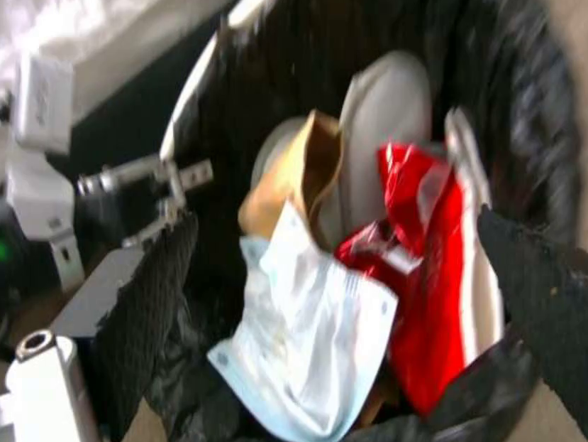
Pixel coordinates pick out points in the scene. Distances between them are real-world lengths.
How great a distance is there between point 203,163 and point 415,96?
0.547ft

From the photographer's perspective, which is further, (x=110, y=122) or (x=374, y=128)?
(x=110, y=122)

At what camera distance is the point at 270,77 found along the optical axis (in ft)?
0.907

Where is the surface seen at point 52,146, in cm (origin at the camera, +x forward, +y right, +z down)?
(21.9, -14.8, -3.4)

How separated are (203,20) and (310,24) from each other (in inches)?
10.23

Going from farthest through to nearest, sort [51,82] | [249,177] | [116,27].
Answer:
[116,27] → [249,177] → [51,82]

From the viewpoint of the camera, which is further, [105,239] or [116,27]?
[116,27]

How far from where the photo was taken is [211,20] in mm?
475

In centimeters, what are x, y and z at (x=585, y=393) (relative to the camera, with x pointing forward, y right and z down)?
(7.6, 6.8, 3.0)

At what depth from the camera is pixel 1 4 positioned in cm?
40.6

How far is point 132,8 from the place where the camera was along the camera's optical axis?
0.419 meters

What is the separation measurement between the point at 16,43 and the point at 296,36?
36.5 cm

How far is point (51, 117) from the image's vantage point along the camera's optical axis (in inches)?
8.55

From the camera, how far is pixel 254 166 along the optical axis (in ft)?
1.017

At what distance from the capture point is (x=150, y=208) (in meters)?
0.252

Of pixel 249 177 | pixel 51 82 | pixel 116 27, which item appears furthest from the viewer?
pixel 116 27

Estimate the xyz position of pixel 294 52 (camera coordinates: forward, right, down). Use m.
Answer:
(0.272, 0.001, -0.099)

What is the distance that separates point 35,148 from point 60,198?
2.7 cm

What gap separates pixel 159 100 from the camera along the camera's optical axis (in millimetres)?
498

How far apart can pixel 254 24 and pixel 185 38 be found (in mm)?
260

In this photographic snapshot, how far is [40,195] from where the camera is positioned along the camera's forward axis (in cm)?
20.8

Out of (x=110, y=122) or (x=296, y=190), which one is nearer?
(x=296, y=190)

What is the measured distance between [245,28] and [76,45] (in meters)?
0.289
